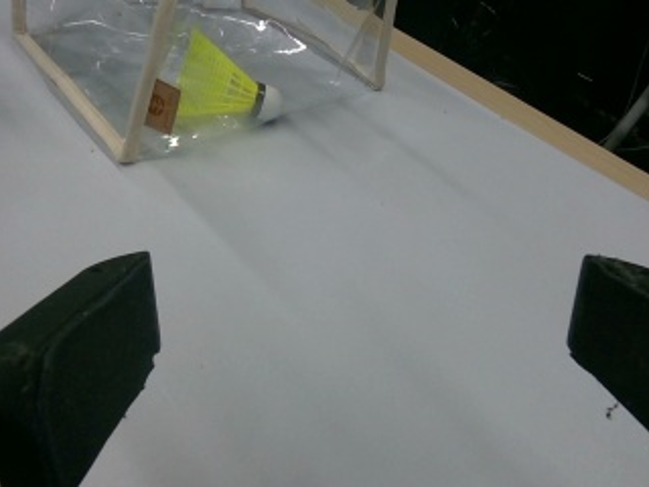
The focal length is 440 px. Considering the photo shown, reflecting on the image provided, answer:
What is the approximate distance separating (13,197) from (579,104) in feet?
6.513

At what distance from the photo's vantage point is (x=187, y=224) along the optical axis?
0.879 ft

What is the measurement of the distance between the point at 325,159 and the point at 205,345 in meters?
0.173

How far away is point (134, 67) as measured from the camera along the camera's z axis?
370 mm

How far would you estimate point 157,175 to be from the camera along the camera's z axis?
0.957ft

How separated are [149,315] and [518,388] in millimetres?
204

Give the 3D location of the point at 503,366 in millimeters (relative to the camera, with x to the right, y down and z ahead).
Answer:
(96, 65, 234)

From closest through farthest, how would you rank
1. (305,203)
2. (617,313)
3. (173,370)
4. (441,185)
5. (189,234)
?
(617,313)
(173,370)
(189,234)
(305,203)
(441,185)

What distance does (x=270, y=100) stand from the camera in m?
0.342

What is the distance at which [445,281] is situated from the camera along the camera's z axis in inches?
10.57

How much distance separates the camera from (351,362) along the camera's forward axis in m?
0.222

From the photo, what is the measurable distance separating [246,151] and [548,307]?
22.8cm

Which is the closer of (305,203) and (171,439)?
(171,439)

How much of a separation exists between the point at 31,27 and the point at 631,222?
52.0 cm

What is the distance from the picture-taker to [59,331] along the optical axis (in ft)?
0.202

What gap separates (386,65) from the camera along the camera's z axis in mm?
453

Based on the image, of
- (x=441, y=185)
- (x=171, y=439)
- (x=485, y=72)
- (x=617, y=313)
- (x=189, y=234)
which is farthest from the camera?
(x=485, y=72)

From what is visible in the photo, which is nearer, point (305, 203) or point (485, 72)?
point (305, 203)

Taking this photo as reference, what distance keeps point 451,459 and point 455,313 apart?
0.082m

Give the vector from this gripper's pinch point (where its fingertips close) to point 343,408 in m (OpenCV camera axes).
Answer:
(0.000, 0.071, 0.094)

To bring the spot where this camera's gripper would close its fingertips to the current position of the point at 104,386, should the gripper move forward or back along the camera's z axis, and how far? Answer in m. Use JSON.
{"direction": "back", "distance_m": 0.042}

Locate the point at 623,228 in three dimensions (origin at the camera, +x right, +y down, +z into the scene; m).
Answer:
(0.224, -0.011, 0.328)

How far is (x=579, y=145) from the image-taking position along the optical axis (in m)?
0.448

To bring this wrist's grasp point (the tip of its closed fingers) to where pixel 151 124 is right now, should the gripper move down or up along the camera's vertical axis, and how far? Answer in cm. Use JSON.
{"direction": "up", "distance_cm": 8.4}

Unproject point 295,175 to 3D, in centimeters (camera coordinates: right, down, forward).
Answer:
(-2.1, -4.8, 31.4)

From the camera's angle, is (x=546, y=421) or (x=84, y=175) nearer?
(x=546, y=421)

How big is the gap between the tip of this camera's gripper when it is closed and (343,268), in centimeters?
15.1
